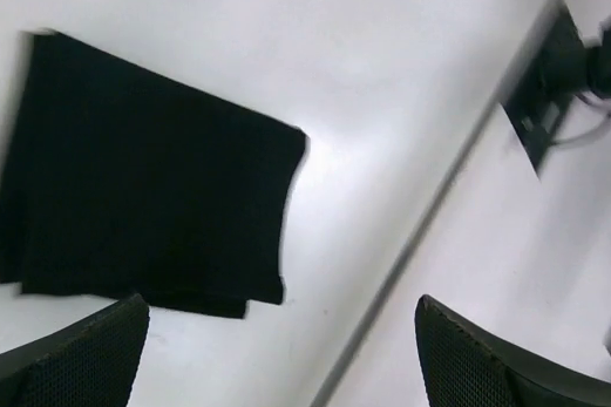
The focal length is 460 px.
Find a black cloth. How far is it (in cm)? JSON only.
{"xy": [144, 184], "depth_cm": 32.2}
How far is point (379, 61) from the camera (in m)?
0.444
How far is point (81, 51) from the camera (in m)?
0.293
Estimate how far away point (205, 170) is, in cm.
34.6
